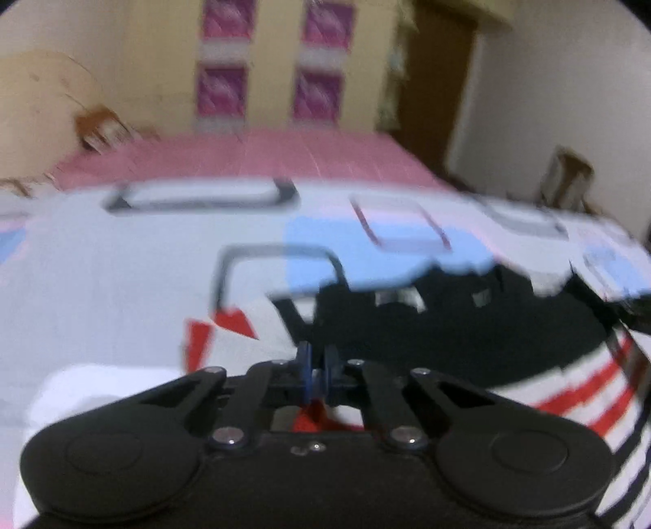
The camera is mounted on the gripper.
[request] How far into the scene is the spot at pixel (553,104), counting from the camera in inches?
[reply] approx. 65.7 inches
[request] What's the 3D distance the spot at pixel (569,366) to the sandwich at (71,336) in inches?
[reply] not in view
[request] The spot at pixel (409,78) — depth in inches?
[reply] approx. 95.2 inches
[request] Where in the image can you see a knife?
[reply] not in frame
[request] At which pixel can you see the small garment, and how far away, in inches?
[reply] (467,337), 8.0 inches
